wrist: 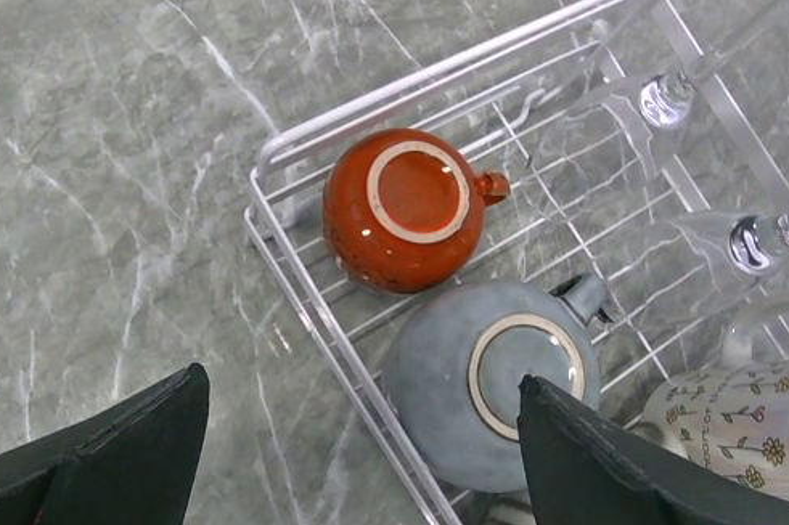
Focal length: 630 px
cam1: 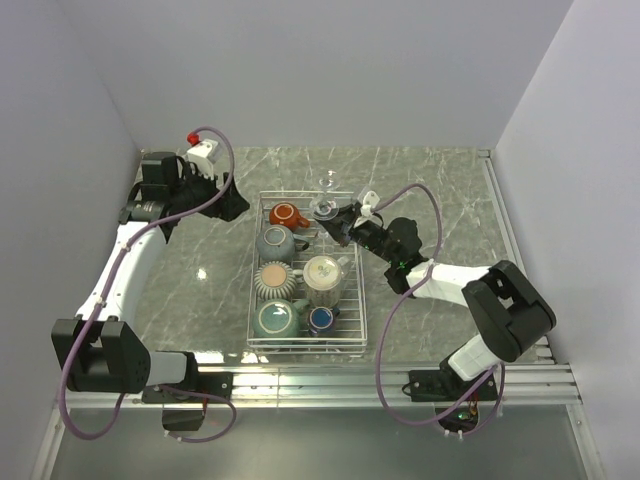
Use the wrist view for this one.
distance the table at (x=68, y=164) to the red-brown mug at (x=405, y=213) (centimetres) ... 20.7
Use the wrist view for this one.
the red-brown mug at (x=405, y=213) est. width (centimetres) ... 7.9
